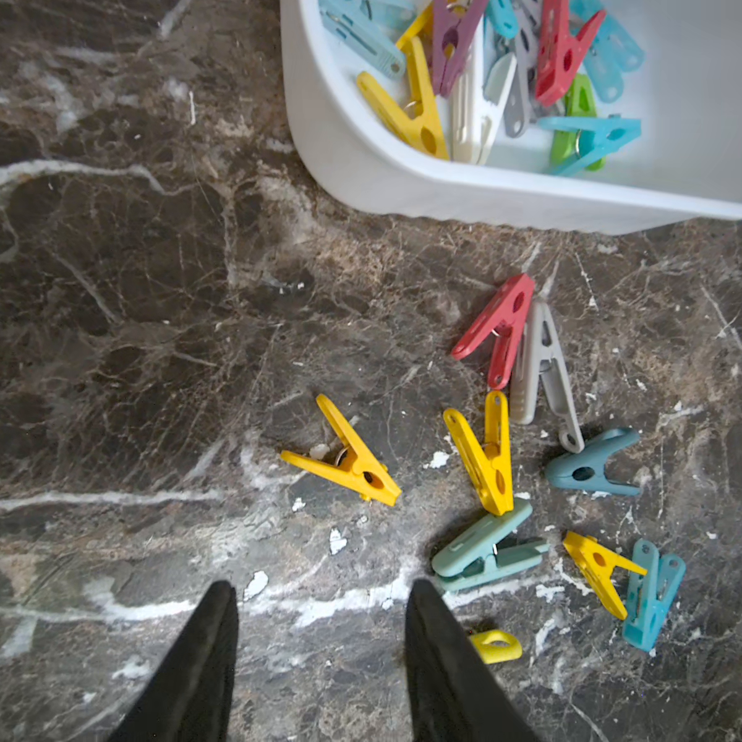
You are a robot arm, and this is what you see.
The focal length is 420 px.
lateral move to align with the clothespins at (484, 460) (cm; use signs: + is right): +8
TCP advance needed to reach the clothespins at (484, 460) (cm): 10
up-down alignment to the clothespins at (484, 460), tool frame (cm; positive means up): -4
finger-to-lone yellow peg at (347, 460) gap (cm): 9
